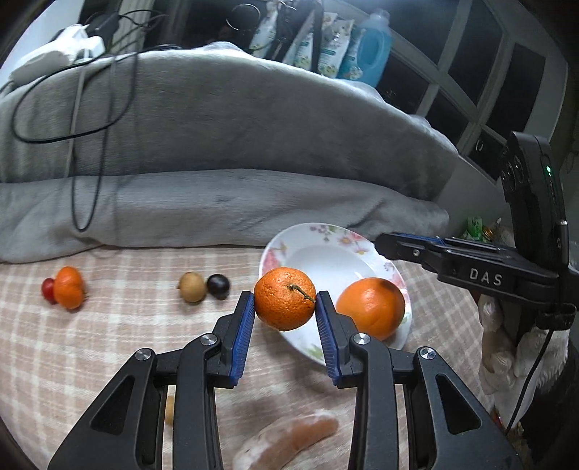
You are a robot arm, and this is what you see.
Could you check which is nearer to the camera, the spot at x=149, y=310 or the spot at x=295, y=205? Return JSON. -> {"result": "spot at x=149, y=310"}
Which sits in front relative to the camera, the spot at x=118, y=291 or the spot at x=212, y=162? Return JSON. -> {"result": "spot at x=118, y=291"}
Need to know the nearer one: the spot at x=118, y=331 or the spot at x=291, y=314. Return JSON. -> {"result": "spot at x=291, y=314"}
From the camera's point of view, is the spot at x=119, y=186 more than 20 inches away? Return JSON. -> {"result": false}
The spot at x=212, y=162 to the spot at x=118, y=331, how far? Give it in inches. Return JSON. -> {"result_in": 8}
